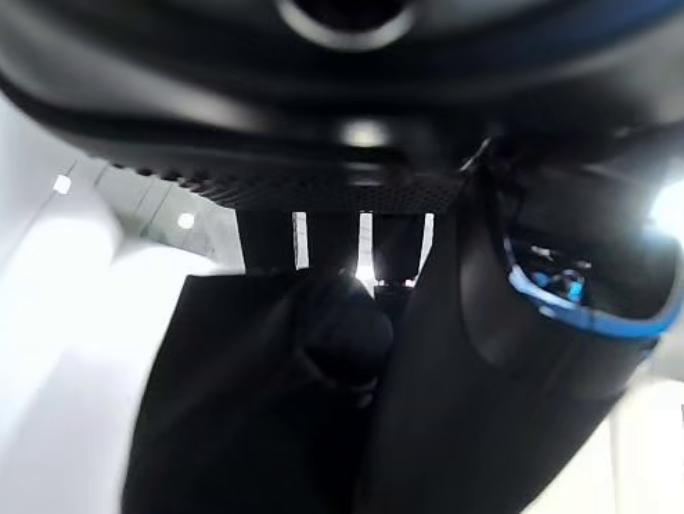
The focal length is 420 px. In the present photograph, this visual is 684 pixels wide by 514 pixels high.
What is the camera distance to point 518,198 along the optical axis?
2.44 inches

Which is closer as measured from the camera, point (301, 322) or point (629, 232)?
point (629, 232)

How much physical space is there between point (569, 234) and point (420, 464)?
0.161 feet

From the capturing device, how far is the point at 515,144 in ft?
0.20

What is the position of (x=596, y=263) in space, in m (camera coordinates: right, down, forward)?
(0.040, 0.001, 0.064)

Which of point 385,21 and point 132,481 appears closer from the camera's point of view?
point 385,21

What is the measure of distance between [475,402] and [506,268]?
0.02 meters

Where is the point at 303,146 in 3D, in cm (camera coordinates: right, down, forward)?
(-0.6, -1.7, 6.7)

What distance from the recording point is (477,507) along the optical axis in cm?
7.7

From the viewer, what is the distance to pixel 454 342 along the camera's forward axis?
0.07 m

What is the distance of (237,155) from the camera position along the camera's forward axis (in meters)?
0.07

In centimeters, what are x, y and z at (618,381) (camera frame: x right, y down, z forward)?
(4.2, 1.9, 6.0)

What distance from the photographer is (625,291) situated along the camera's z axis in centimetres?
5.9

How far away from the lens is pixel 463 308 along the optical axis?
64 mm

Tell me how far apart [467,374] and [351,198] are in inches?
1.72

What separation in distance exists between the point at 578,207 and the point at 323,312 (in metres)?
0.06

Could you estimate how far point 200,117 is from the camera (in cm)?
6.6

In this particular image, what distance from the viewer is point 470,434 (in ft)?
0.23

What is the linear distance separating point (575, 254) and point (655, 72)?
26 millimetres

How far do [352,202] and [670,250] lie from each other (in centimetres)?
5.8
